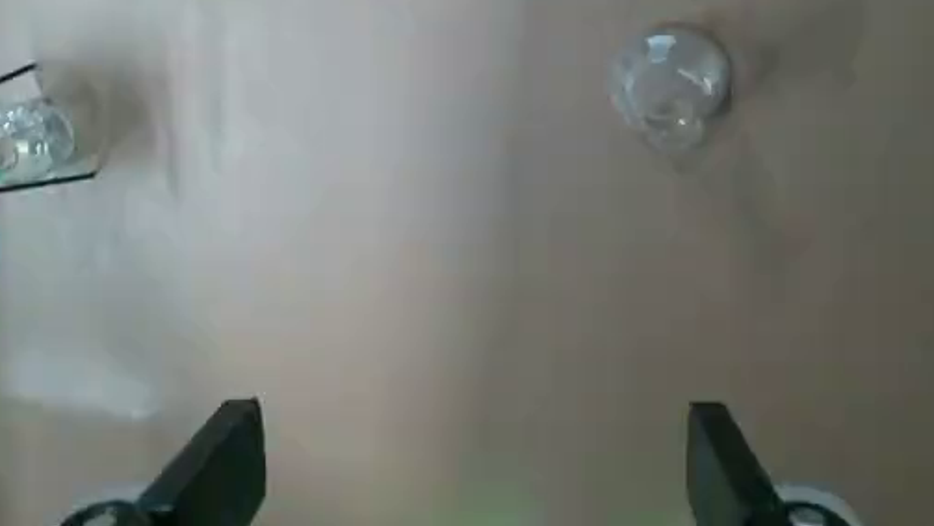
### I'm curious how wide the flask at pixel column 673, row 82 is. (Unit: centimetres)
~9.4cm.

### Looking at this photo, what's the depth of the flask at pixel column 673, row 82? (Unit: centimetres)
~56.7cm.

